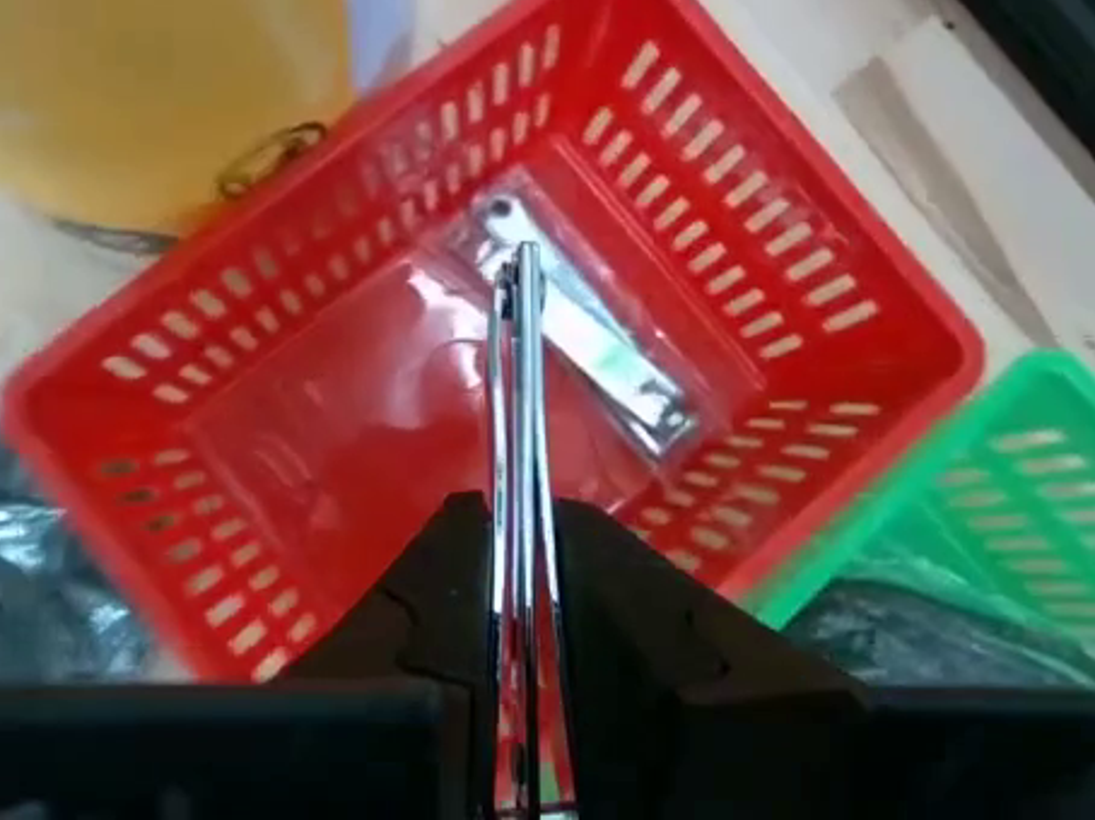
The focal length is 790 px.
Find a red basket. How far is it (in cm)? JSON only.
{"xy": [734, 314], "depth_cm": 19.6}
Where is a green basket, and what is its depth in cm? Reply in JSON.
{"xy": [1021, 507], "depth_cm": 17.7}
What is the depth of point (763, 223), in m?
0.171
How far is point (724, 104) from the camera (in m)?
0.158
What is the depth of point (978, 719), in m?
0.035
